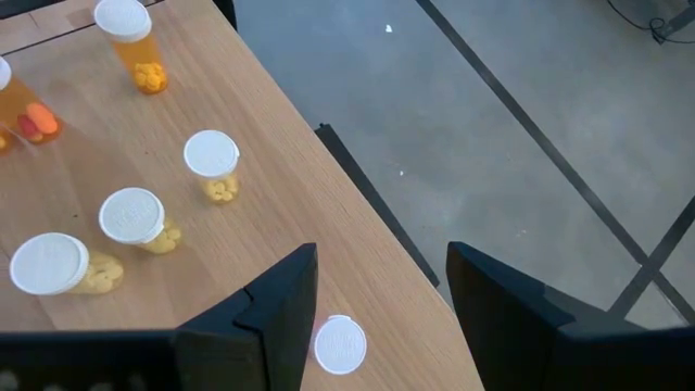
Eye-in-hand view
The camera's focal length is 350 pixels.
Is it a move to the right to line the TCP up with the white cap seen at 49,262? Reply YES or NO. NO
to point at the yellow medicine bottle seen at 122,16 how must the gripper move in left right and up down
Use centimeters. 13.9 left / 8.1 up
How far back from the lens is the white cap seen at 49,262 (centimeters)? Leave out the unit. 14.9
Forward distance along the tool axis, fingertips to the yellow medicine bottle seen at 122,16 (centimeters)? Leave out the unit. 11.7
For the tool to point directly at the white cap seen at 49,262, does it move up or down in the camera picture? down
